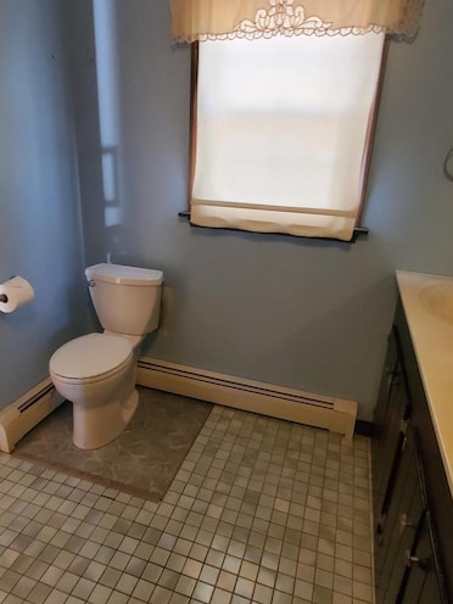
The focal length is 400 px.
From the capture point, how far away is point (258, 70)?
1.74m

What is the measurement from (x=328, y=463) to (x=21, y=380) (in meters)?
1.58

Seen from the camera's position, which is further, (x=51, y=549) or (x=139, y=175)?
(x=139, y=175)

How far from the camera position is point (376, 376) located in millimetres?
2090

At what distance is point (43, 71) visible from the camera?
1830 mm

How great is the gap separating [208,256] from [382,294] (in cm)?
88

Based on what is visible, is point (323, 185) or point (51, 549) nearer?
point (51, 549)

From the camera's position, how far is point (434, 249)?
1.78 m

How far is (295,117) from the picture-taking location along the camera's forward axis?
5.76ft

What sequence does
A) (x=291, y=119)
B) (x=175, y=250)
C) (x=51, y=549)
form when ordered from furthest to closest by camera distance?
1. (x=175, y=250)
2. (x=291, y=119)
3. (x=51, y=549)

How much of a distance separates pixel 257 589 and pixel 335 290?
1.26m

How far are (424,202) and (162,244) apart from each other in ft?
4.19

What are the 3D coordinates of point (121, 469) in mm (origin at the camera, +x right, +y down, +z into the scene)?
(-493, 769, 1875)

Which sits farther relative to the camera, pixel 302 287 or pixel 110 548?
pixel 302 287

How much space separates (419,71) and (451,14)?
206mm

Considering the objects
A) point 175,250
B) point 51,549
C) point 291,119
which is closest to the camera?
point 51,549

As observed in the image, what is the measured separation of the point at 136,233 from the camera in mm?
2185

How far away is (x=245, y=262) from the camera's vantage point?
6.78ft

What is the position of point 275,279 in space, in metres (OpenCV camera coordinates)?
(0.25, -0.12, 2.05)

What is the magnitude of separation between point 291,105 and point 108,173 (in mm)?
1006

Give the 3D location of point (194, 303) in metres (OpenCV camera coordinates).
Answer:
(-0.19, 0.00, 2.24)

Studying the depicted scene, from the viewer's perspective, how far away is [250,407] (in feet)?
7.52

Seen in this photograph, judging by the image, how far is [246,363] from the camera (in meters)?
2.27
